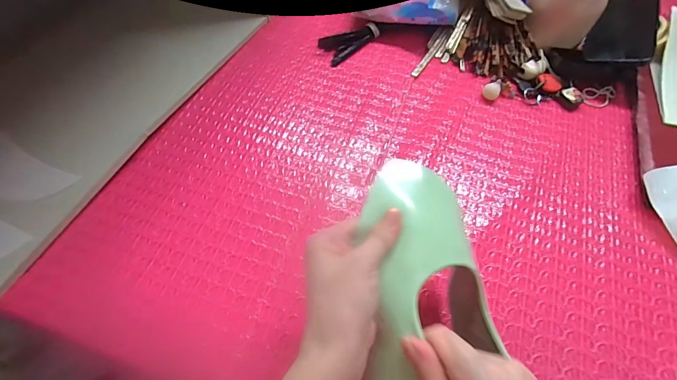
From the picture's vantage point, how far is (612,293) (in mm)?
328

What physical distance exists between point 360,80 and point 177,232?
11.87 inches

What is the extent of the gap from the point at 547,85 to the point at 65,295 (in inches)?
23.83

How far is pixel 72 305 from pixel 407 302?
11.84 inches

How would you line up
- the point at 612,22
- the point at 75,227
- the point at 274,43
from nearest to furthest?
1. the point at 75,227
2. the point at 274,43
3. the point at 612,22

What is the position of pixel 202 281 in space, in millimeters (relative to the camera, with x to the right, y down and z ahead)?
(-131, 87, 321)

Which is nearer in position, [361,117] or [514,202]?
[514,202]

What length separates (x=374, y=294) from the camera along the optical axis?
20.9 cm

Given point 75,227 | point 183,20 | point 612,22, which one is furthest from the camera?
point 612,22

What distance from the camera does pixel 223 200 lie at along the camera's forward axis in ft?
1.196

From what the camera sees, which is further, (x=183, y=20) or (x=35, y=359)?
(x=35, y=359)

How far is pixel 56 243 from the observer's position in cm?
32.9

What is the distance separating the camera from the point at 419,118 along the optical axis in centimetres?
43.4

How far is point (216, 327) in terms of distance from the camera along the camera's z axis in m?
0.303

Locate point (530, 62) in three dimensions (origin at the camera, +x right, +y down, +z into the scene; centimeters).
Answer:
(26.8, -17.9, 46.8)

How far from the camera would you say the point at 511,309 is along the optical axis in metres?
0.318

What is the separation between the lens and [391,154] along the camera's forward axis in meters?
0.407

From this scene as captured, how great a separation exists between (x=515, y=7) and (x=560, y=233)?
1.043 ft

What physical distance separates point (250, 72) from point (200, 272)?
0.929 feet

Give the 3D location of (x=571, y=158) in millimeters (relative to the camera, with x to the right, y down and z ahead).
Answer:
(289, -39, 414)

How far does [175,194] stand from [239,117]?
12.5cm

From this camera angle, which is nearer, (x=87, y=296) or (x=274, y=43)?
(x=87, y=296)

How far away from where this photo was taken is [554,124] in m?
0.442
